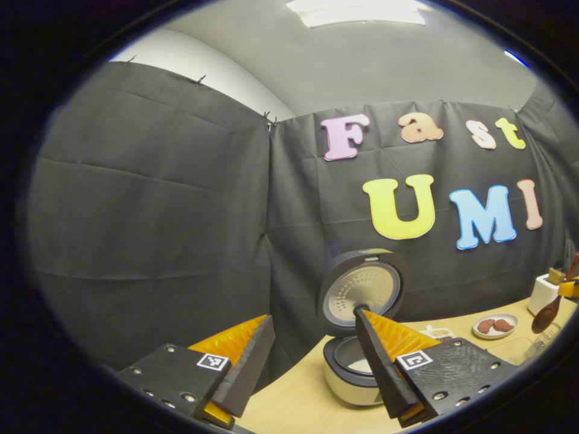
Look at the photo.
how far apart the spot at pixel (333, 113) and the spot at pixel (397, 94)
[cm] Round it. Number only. 201
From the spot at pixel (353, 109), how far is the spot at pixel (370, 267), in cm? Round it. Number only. 115
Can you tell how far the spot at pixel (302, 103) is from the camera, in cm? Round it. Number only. 271
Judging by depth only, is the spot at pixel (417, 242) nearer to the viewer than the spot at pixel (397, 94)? yep
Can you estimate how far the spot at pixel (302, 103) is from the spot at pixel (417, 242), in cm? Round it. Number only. 308
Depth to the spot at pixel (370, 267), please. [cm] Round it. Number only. 37
